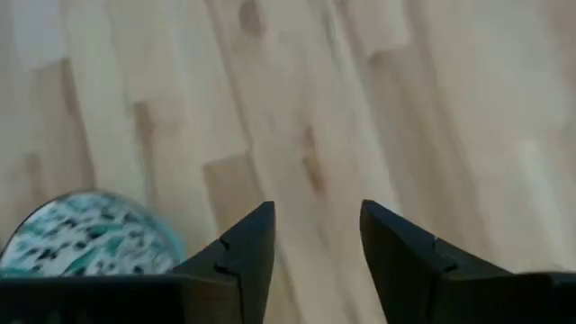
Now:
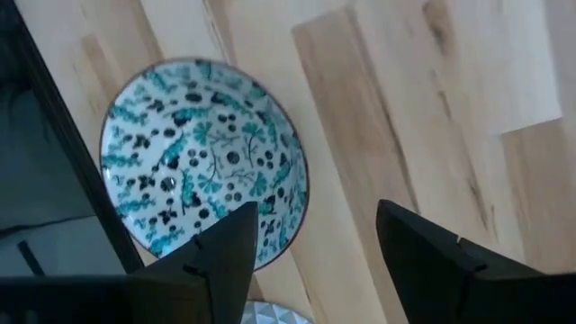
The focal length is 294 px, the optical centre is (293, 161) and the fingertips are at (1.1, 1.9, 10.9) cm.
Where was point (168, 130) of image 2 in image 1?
[80, 243]
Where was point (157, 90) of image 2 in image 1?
[70, 211]
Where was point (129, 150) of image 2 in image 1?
[31, 263]
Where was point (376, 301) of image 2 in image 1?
out of view
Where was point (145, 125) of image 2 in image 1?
[54, 239]
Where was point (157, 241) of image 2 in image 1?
out of view
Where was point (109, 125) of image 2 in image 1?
[14, 241]
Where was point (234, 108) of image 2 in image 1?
[144, 226]
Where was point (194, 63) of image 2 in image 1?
[101, 196]
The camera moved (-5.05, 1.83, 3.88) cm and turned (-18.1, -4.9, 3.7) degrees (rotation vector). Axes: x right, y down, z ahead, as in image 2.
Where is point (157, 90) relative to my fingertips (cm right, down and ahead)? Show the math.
Same point in image 1: (70, 211)
Lens distortion: small
Corrected for the turn = (70, 211) rotated by (18.1, 4.9, -3.7) degrees = (110, 130)
Disparity in x = 110 - 157 = -47 px
Pixels from centre = 110 - 293 = -183 px
Depth = (focal length × move right - pixels from centre × move ahead) / disparity = (294 × (-5.05) - (-183) × 3.88) / (-47) = (-1484.7 - (-710.04)) / (-47) = -774.66 / (-47) = 16.5 cm
Right of the camera = (x - centre x) × depth / focal length = (157 - 293) × 16.5 / 294 = -7.6 cm
Down from the camera = (y - centre y) × depth / focal length = (90 - 161) × 16.5 / 294 = -4.0 cm
From the fingertips = (right, down, depth) - fingertips = (-7.6, -4.0, 16.5) - (1.1, 1.9, 10.9) = (-8.7, -5.9, 5.6) cm
Between the fingers? no
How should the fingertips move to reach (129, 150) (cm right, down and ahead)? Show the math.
Same point in image 1: (31, 263)
Lens distortion: small
Corrected for the turn = (31, 263) rotated by (18.1, 4.9, -3.7) degrees = (90, 177)
Disparity in x = 90 - 129 = -39 px
Pixels from centre = 90 - 293 = -203 px
Depth = (focal length × move right - pixels from centre × move ahead) / disparity = (294 × (-5.05) - (-203) × 3.88) / (-39) = (-1484.7 - (-787.64)) / (-39) = -697.06 / (-39) = 17.9 cm
Right of the camera = (x - centre x) × depth / focal length = (129 - 293) × 17.9 / 294 = -10.0 cm
Down from the camera = (y - centre y) × depth / focal length = (150 - 161) × 17.9 / 294 = -0.7 cm
From the fingertips = (right, down, depth) - fingertips = (-10.0, -0.7, 17.9) - (1.1, 1.9, 10.9) = (-11.1, -2.6, 7.0) cm
Between the fingers? no
